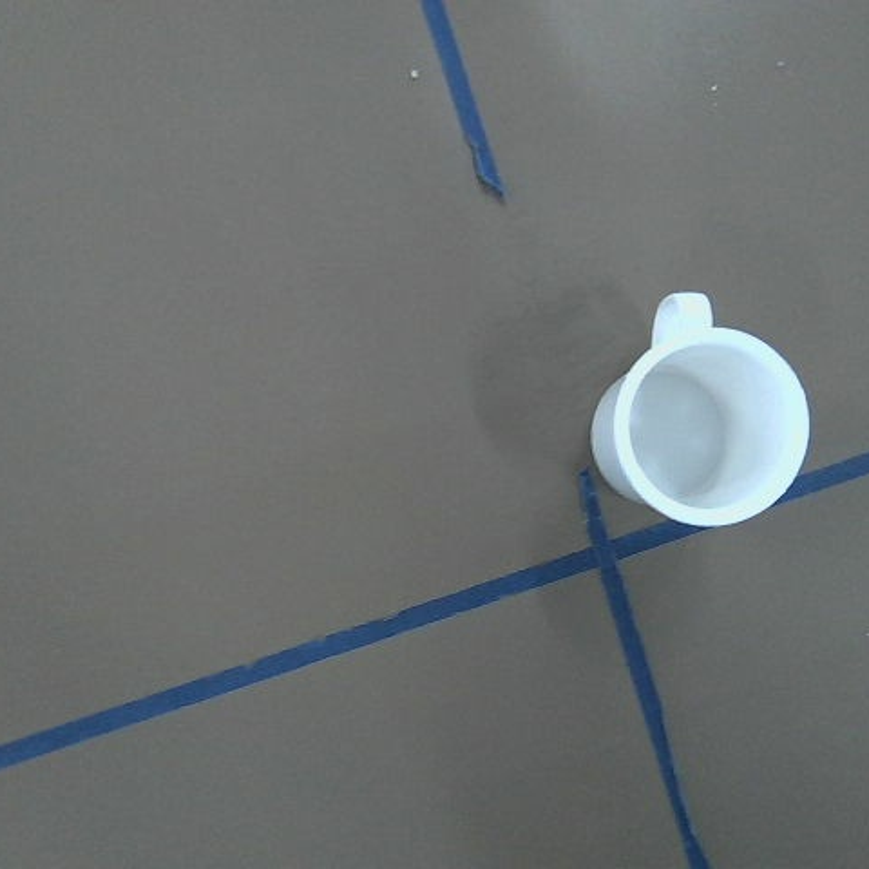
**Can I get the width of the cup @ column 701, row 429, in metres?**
0.081 metres.

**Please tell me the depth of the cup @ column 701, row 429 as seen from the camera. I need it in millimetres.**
398 millimetres.

